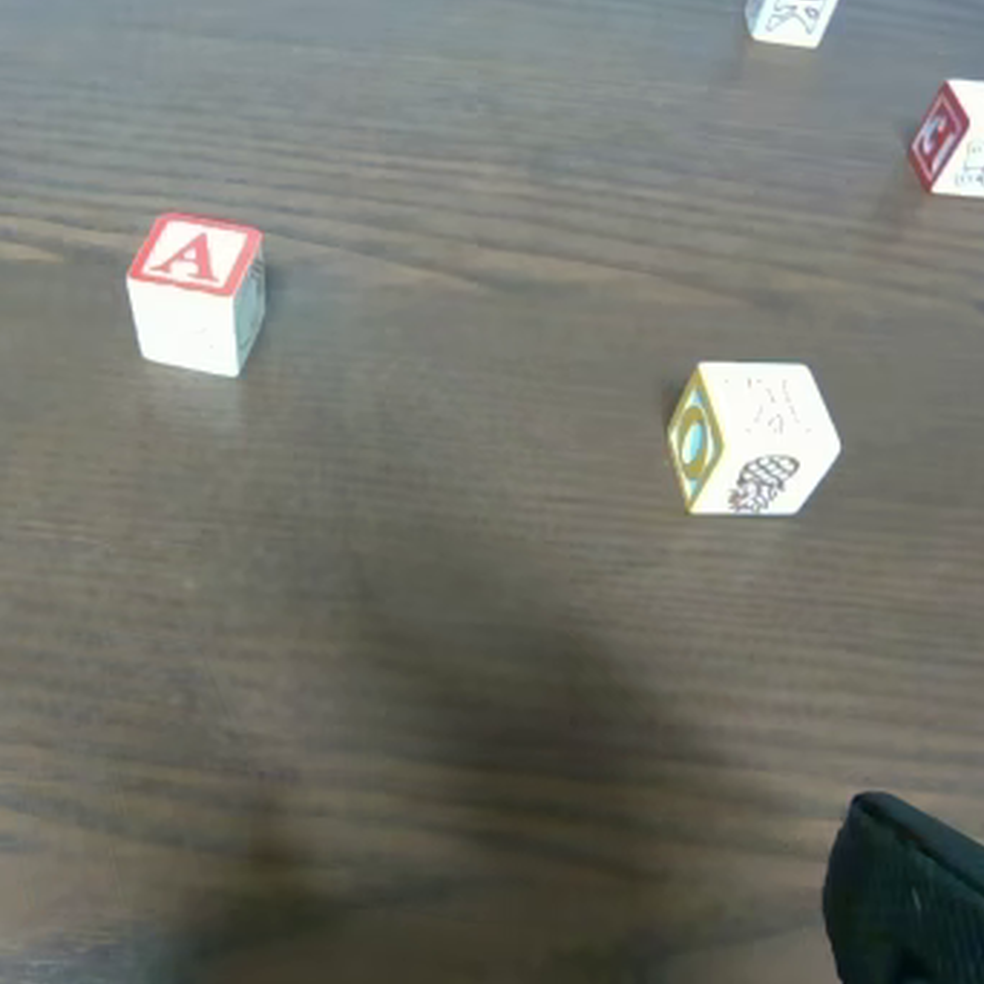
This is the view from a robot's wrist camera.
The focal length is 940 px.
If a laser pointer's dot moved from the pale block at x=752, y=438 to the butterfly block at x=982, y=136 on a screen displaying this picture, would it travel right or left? right
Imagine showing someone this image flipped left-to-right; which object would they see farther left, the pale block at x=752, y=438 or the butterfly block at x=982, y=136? the butterfly block
